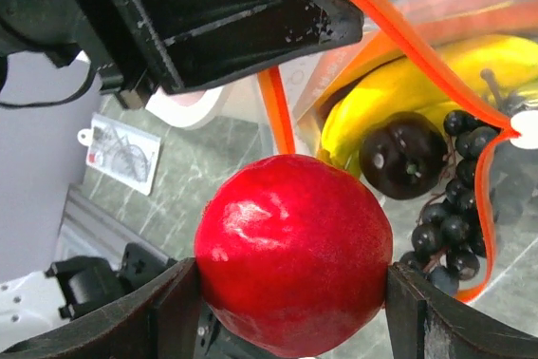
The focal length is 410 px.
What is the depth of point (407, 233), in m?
0.374
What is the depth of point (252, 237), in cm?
12.7
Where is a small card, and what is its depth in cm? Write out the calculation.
Position in the image: (119, 147)
Edge pixels: (109, 176), (129, 125)
Size in the image = sqrt((129 - 109)**2 + (176 - 125)**2) = 55 px
Physical size ~ 8.5 cm
Depth = focal length * physical size / size in the image = 410 * 8.5 / 55 = 63.4 cm
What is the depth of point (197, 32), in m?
0.161
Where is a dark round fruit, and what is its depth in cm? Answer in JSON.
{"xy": [402, 157], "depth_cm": 27.5}
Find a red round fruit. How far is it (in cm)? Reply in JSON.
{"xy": [293, 252], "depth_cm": 12.5}
